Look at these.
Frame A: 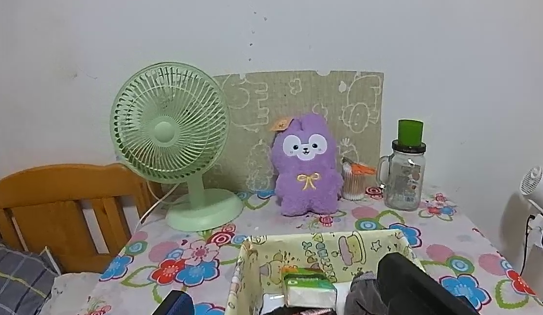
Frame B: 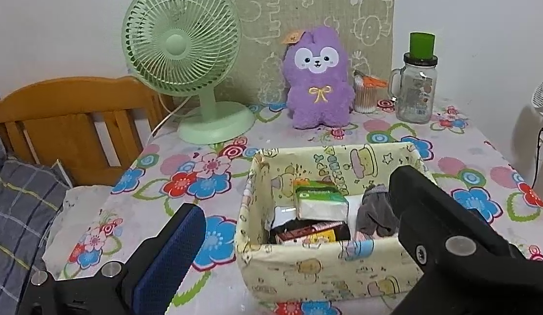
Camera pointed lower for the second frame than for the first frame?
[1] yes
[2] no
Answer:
[1] yes
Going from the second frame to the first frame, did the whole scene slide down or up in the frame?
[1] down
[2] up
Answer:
[1] down
